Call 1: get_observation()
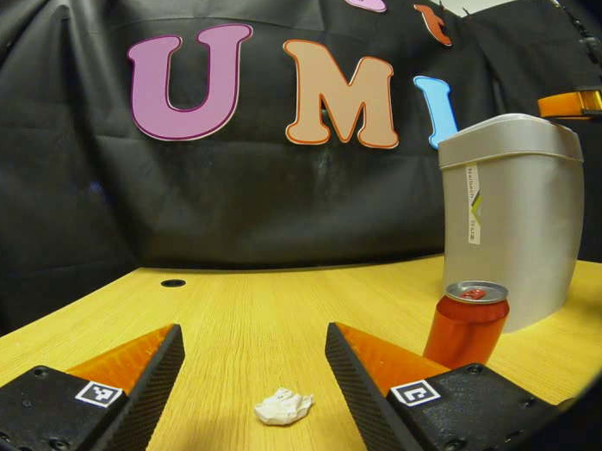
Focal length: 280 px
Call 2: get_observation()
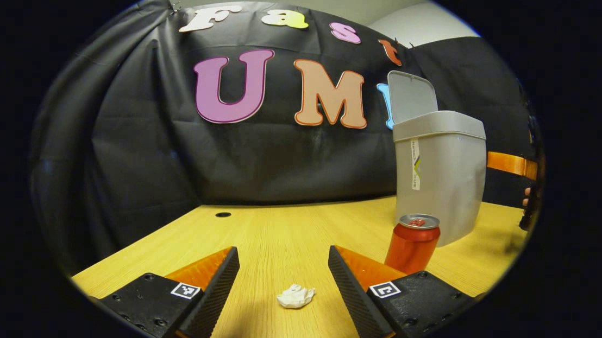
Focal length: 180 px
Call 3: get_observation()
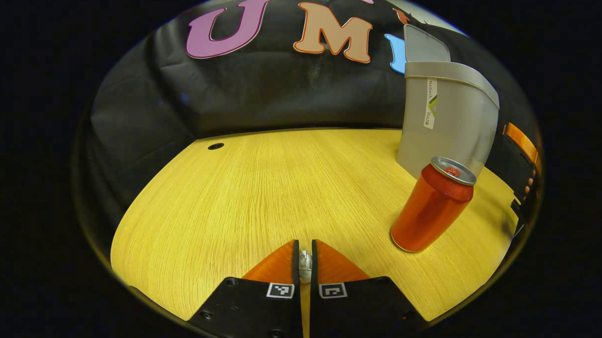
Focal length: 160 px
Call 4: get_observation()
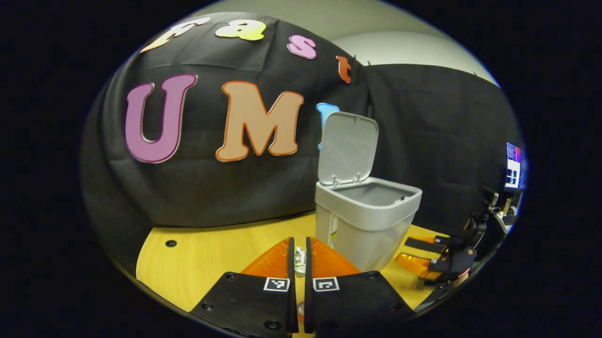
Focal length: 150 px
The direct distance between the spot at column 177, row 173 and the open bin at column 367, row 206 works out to 49.6 centimeters.
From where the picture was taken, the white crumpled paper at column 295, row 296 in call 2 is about 15.2 centimeters away.
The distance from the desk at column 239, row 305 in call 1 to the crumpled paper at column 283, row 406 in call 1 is 26.3 centimeters.
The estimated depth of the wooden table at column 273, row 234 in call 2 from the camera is 36.9 centimeters.
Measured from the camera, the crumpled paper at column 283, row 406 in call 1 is 17.5 centimeters away.
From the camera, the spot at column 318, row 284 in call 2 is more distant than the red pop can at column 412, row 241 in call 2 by 6.2 centimeters.
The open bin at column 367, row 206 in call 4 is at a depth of 20.0 centimeters.
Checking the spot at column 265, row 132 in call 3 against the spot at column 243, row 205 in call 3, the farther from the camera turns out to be the spot at column 265, row 132 in call 3.
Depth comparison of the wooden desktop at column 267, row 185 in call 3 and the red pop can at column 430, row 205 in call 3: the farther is the wooden desktop.
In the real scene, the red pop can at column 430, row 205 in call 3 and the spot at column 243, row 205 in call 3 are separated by 23.4 centimeters, point to point.
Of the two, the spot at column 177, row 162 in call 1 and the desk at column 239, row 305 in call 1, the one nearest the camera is the desk at column 239, row 305 in call 1.
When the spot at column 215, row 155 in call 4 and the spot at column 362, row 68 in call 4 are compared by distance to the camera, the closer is the spot at column 215, row 155 in call 4.
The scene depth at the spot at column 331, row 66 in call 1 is 56.5 centimeters.
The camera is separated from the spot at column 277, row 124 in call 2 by 55.7 centimeters.
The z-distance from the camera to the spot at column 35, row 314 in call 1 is 35.6 centimeters.
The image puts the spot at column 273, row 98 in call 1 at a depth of 53.8 centimeters.
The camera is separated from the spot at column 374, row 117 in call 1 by 62.2 centimeters.
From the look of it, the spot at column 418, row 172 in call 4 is 66.9 centimeters from the camera.
